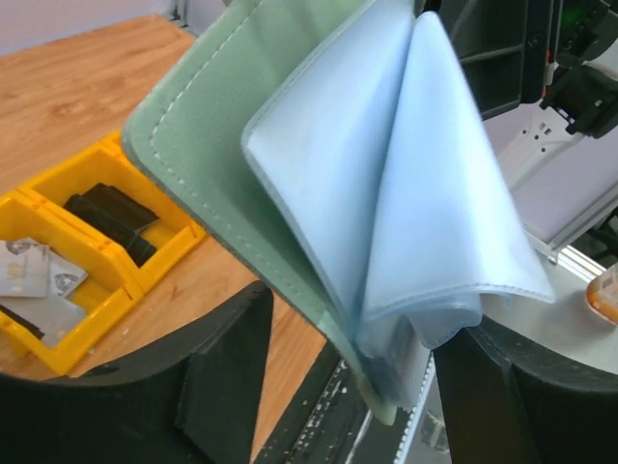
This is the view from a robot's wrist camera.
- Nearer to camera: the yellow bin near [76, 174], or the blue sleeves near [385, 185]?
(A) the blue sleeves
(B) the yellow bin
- A
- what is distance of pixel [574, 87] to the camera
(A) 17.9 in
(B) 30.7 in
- A
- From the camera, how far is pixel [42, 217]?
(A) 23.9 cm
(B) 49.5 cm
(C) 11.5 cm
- B
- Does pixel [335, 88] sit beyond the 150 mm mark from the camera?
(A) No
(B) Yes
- A
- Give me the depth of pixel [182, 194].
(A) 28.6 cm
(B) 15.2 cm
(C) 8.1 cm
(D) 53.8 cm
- C
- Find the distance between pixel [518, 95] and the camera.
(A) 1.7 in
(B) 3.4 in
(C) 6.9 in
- C
